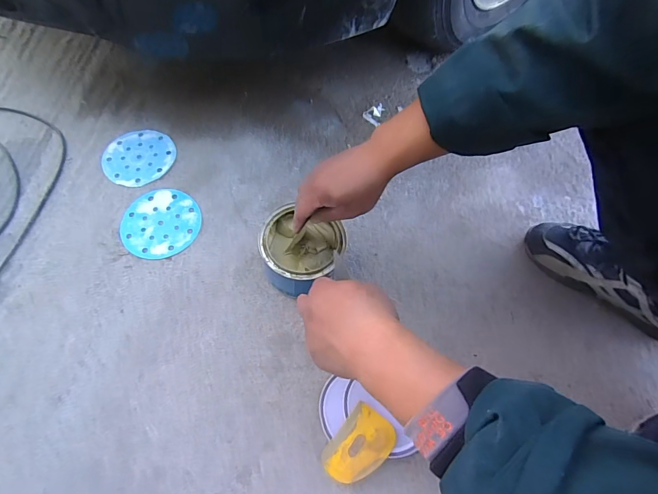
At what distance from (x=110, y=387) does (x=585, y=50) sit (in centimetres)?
68.0

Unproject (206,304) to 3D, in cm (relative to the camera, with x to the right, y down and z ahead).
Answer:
(-20.4, 9.5, 59.7)

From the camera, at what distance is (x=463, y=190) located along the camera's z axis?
29.72 inches

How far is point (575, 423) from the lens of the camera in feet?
0.76

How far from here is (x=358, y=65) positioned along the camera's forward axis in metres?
0.89

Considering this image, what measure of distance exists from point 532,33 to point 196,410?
1.929 ft

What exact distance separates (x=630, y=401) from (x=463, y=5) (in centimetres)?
73.4

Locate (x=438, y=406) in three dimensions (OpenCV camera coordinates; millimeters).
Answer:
(72, 107, 257)

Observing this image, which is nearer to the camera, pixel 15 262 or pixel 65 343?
pixel 65 343

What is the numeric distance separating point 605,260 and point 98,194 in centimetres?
88.2

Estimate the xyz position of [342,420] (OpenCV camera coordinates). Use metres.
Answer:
(0.017, 0.243, 0.523)

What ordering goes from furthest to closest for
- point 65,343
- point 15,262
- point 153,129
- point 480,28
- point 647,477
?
point 480,28, point 153,129, point 15,262, point 65,343, point 647,477

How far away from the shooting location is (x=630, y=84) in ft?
1.07

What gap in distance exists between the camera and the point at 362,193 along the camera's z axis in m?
0.44

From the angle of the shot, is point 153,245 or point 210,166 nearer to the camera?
point 153,245

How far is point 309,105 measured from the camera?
82.7 centimetres

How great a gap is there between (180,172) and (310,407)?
1.650ft

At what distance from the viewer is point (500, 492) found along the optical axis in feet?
0.72

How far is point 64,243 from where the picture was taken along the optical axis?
0.63m

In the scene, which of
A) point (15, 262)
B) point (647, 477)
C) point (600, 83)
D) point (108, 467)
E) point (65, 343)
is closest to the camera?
point (647, 477)

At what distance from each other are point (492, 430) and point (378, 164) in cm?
28.7

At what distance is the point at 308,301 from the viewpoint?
371 millimetres

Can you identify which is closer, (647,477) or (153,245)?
(647,477)
